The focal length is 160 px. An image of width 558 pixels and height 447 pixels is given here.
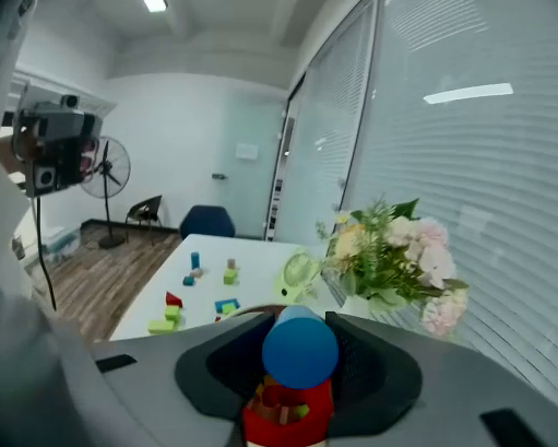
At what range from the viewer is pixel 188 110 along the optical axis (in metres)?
1.957

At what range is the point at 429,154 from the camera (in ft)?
0.858

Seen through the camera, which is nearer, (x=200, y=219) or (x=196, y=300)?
(x=196, y=300)

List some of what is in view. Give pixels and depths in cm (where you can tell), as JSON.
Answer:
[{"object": "blue block", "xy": [299, 352], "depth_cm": 7.2}, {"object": "bowl", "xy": [289, 418]}]

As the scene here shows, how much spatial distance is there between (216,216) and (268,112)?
68.72 inches

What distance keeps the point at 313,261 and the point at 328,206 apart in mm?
308

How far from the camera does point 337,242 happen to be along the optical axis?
25.1 cm

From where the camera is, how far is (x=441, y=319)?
10.7 cm

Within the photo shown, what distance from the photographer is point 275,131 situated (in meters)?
2.213

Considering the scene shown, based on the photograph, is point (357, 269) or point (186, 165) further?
point (186, 165)

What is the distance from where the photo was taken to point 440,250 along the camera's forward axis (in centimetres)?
13.4

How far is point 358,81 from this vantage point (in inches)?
20.36

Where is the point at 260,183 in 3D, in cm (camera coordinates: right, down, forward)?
(-27.6, -59.0, 239.4)

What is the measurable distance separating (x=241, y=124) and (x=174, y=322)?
7.968 feet

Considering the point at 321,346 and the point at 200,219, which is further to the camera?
the point at 200,219

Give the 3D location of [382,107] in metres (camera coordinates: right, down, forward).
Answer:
(0.317, -0.375, 0.403)

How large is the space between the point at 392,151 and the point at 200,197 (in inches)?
95.77

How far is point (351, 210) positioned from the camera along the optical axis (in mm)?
537
